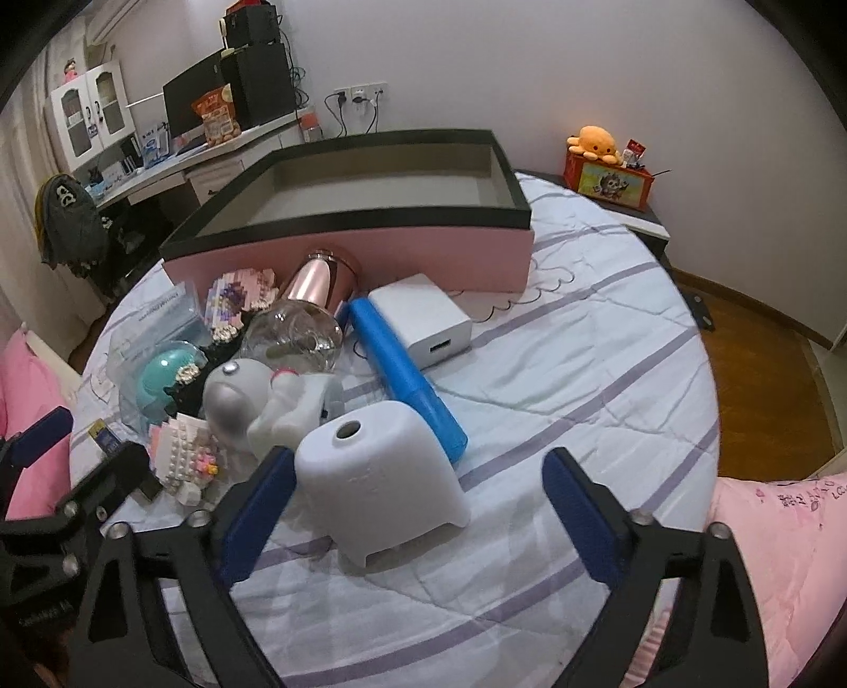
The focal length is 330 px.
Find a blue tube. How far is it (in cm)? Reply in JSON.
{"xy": [408, 376], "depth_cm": 14.1}
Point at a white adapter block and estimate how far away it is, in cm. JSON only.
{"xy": [424, 317], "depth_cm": 16.8}
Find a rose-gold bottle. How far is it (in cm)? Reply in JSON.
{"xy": [317, 286], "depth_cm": 17.0}
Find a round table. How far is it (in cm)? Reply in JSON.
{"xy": [608, 339], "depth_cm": 17.2}
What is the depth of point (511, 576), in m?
0.103
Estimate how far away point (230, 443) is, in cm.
13.1
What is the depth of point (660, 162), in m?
0.887
